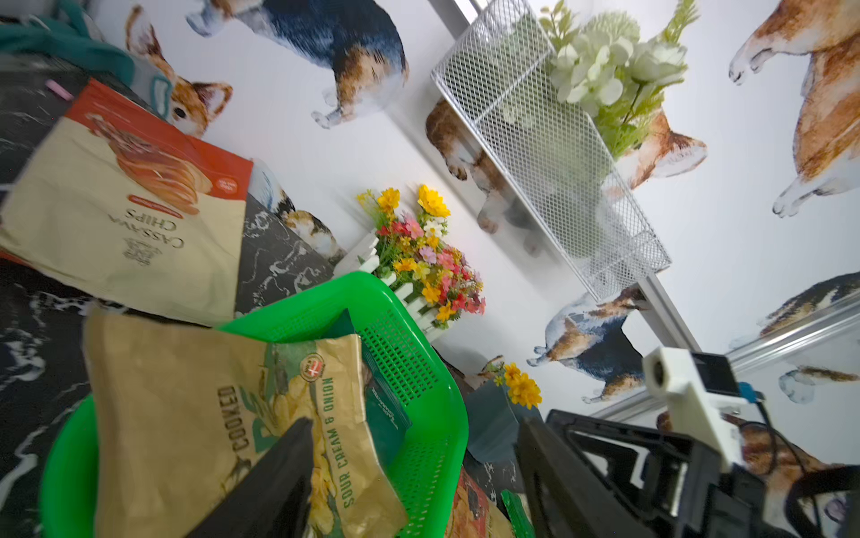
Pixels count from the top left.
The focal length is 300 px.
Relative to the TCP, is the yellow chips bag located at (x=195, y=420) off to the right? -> no
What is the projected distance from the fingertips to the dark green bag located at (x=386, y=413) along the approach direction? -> 22.6 cm
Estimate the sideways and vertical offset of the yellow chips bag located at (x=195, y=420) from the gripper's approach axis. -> left by 15.0 cm, down by 9.0 cm
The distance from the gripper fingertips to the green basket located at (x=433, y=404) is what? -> 40.2 cm
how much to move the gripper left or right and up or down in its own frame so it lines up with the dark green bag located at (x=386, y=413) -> left by 4.9 cm, down by 28.1 cm
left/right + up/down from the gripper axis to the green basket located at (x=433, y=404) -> right by 1.9 cm, down by 30.5 cm
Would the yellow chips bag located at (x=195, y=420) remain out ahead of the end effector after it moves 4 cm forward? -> yes
